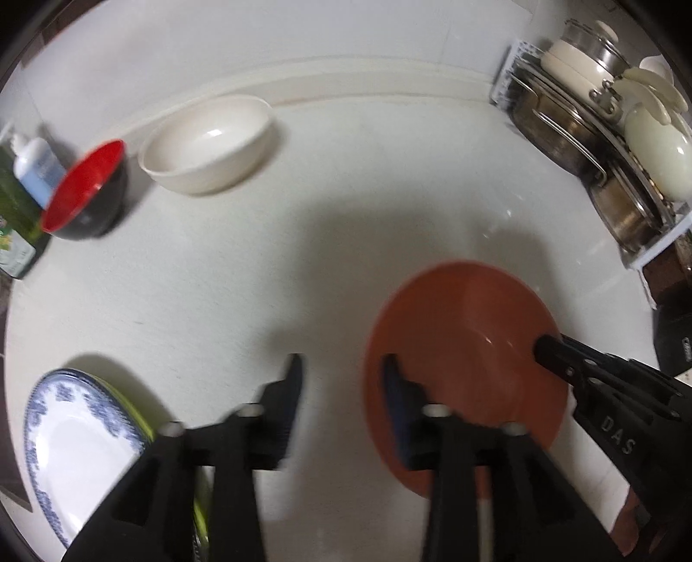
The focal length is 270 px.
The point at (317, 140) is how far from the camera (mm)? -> 246 mm
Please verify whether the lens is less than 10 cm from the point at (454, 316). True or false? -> false
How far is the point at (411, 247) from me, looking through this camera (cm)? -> 19.7 cm
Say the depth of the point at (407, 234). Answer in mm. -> 202 mm
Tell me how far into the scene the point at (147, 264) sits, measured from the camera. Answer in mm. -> 178 mm
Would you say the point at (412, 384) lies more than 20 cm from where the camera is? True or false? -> false
